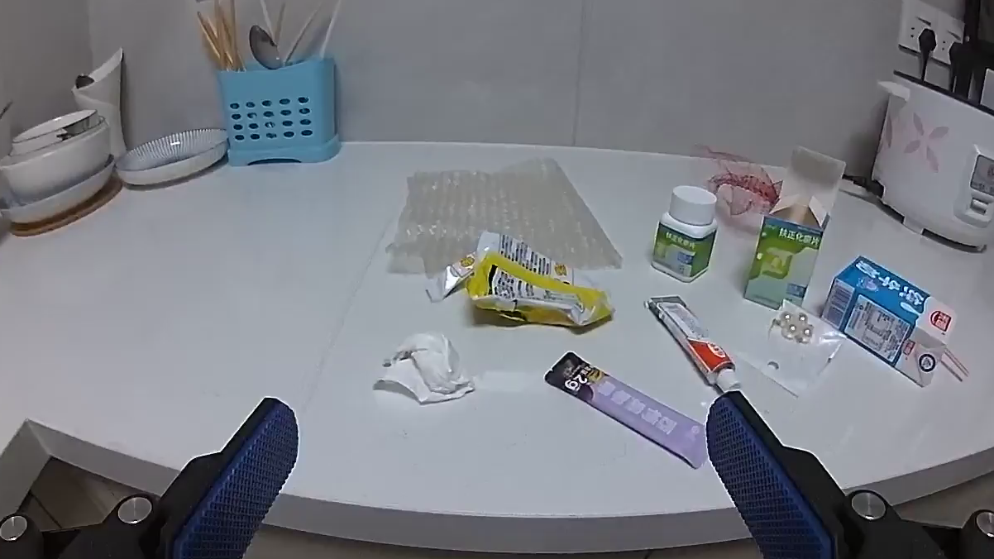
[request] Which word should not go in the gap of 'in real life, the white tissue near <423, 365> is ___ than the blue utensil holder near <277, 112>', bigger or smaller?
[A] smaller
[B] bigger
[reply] B
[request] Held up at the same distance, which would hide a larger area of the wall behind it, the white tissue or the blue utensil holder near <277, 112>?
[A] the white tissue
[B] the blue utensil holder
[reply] B
